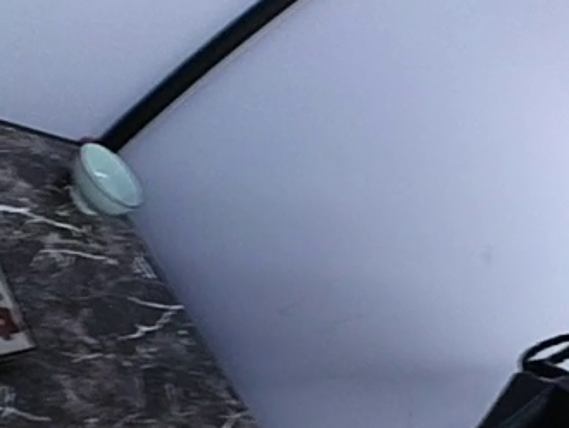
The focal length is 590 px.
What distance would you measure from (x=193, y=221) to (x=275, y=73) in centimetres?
26.2

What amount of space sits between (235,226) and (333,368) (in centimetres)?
25.6

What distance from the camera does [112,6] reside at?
2.381 ft

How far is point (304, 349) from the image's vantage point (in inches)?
32.89

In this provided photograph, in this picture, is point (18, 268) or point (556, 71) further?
point (556, 71)

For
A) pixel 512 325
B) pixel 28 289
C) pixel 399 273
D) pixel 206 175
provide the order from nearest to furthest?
pixel 28 289 → pixel 512 325 → pixel 399 273 → pixel 206 175

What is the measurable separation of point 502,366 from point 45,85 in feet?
2.42

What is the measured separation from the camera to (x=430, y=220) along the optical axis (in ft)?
2.64

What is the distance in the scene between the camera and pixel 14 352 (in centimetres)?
47.0

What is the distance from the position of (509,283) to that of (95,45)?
65.2 centimetres

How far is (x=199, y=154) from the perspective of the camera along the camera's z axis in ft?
3.06

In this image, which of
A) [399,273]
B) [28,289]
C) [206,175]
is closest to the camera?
[28,289]

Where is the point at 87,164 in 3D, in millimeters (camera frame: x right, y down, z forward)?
(-254, -66, 734)

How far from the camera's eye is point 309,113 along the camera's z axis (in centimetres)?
88.6

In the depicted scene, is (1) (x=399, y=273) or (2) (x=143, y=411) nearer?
(2) (x=143, y=411)

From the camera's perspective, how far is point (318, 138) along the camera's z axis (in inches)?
34.41

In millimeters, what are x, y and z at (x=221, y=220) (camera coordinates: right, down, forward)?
(-96, 9, 901)

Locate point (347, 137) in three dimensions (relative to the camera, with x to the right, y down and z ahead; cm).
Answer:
(9.1, -11.2, 85.9)

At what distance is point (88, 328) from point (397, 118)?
0.51 metres

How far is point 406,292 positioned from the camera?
803mm

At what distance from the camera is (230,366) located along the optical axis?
86.2 centimetres

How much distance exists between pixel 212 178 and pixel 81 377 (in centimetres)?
43.3
